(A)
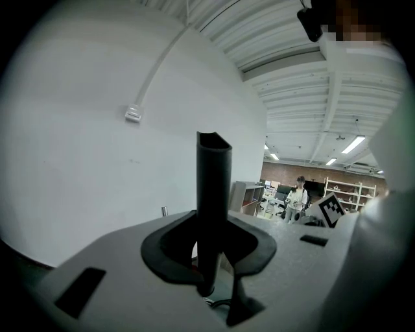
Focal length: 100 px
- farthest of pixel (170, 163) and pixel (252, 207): pixel (252, 207)
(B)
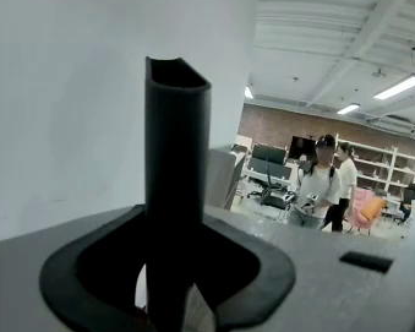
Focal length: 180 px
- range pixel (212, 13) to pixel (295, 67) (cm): 350
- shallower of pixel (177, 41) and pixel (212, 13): pixel (177, 41)
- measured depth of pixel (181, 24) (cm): 47
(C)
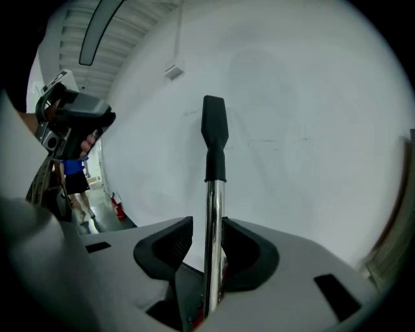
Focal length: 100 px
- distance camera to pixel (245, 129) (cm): 28
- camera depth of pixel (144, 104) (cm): 51
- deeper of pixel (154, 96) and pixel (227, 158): pixel (154, 96)
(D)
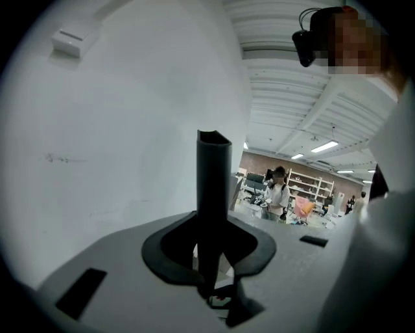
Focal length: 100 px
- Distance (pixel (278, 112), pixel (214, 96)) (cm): 239
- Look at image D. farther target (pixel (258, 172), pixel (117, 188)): pixel (258, 172)
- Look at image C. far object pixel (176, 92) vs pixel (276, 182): pixel (176, 92)
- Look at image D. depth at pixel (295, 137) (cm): 260
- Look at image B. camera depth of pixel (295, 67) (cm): 337
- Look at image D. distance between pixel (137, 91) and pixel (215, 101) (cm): 49
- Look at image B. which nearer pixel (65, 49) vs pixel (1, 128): pixel (1, 128)
